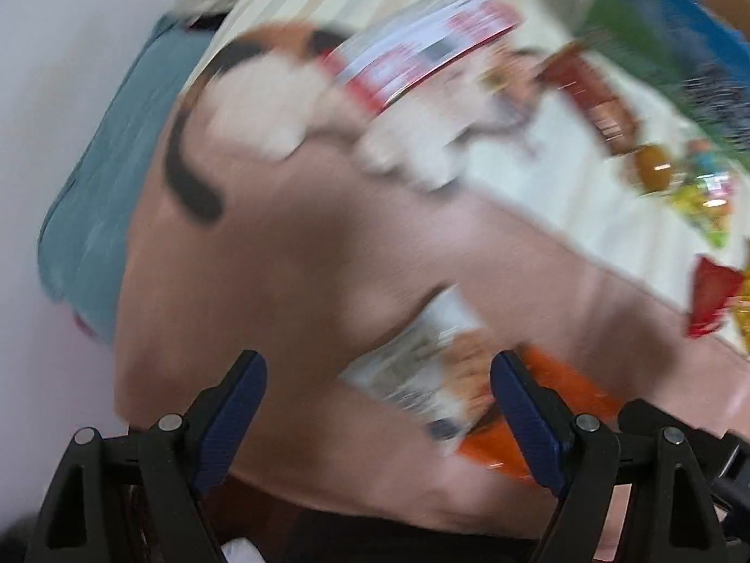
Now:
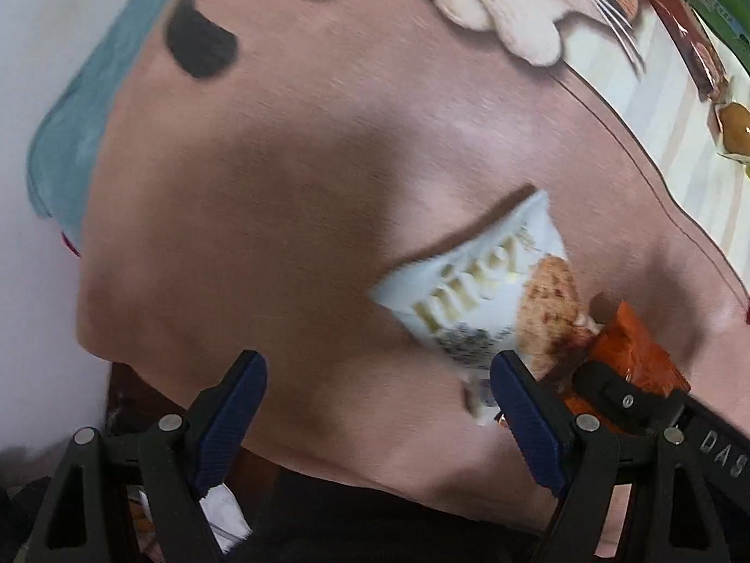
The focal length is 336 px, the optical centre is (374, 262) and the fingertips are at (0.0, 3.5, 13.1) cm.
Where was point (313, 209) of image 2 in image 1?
[288, 318]
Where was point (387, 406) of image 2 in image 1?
[363, 446]
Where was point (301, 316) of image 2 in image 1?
[289, 390]
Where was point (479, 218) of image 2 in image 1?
[407, 314]
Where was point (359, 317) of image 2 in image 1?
[332, 390]
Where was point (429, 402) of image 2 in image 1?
[396, 442]
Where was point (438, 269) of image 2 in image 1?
[383, 353]
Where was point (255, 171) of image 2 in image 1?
[245, 293]
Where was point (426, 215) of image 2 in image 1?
[369, 316]
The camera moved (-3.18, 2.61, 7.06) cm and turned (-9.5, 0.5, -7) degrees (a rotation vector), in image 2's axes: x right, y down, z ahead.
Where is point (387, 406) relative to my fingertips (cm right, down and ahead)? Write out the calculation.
In image 1: (363, 446)
Lens distortion: too large to triangulate
Depth by eye ≈ 17.6 cm
Right of the camera ≈ 0.7 cm
Down from the camera ≈ 8.1 cm
From the fingertips = (right, down, depth) − fingertips = (0.7, 8.1, 17.6) − (0.0, 3.5, 13.1) = (0.7, 4.6, 4.5) cm
Between the fingers? no
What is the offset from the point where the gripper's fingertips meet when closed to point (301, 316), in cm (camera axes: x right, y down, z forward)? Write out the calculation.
In image 1: (289, 390)
Lens distortion: too large to triangulate
Depth by eye ≈ 16.9 cm
Right of the camera ≈ -3.8 cm
Down from the camera ≈ 2.8 cm
From the fingertips = (right, down, depth) − fingertips = (-3.8, 2.8, 16.9) − (0.0, 3.5, 13.1) = (-3.8, -0.7, 3.8) cm
Between the fingers? no
